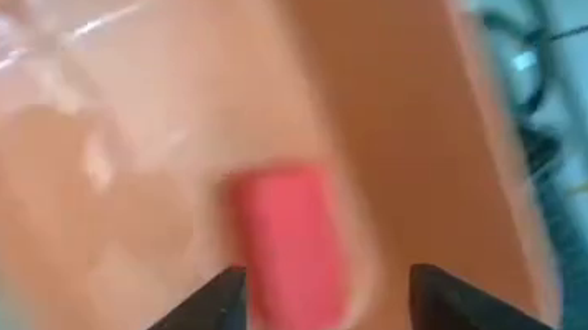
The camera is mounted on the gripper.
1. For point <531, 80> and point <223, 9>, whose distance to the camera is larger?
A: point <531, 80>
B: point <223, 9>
A
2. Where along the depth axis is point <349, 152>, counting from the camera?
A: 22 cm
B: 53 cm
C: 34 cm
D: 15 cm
A
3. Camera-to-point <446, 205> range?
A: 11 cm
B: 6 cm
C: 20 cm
C
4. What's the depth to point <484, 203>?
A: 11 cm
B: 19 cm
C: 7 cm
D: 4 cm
B
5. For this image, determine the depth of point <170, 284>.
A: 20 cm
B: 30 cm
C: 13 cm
A
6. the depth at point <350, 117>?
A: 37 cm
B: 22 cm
B
